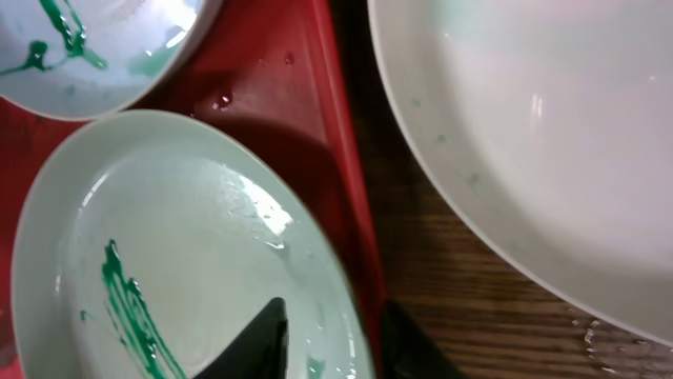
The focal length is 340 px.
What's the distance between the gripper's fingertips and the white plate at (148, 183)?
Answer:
About 100 mm.
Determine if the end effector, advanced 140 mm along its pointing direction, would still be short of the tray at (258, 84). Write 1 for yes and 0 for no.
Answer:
0
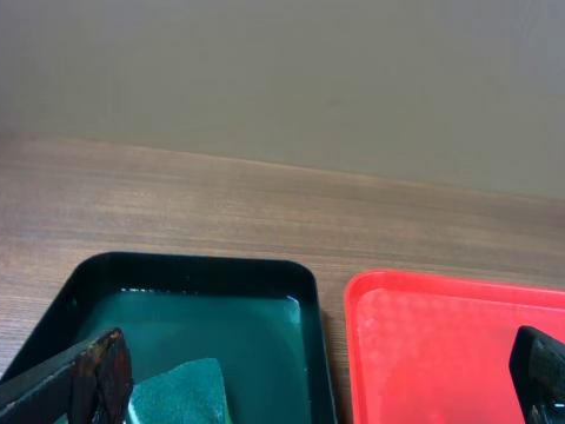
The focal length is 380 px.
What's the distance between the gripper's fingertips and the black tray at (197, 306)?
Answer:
About 254 mm.
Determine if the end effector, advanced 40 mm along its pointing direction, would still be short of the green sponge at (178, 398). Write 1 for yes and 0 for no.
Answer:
1
